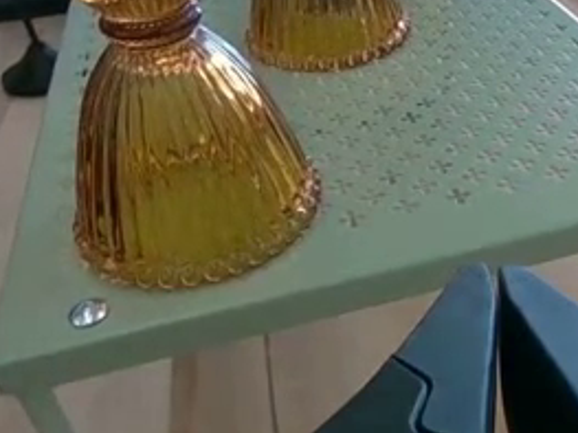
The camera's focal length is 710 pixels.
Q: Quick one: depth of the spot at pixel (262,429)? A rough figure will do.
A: ~32 centimeters
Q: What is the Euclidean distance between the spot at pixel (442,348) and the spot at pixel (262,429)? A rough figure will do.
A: ~26 centimeters
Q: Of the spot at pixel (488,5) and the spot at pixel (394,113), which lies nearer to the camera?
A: the spot at pixel (394,113)
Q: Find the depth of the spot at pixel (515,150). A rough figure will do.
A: ~22 centimeters
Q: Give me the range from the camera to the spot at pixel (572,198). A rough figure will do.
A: ~20 centimeters
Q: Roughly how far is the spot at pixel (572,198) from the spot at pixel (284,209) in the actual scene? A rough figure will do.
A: ~8 centimeters
